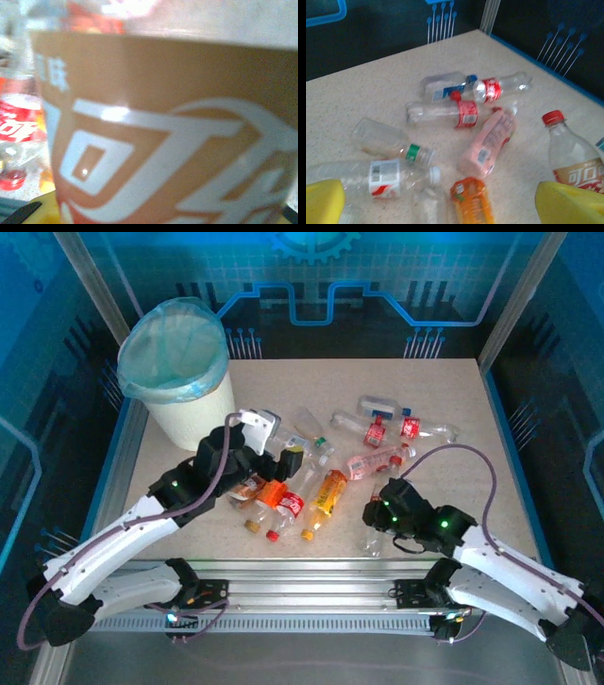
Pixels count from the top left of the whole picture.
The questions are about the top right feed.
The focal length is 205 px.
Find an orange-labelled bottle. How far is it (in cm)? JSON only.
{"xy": [475, 211], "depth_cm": 31.5}
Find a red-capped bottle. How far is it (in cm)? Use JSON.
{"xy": [575, 159], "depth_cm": 28.8}
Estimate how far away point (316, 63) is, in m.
0.546
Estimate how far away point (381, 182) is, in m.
0.332
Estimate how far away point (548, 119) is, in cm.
31.8
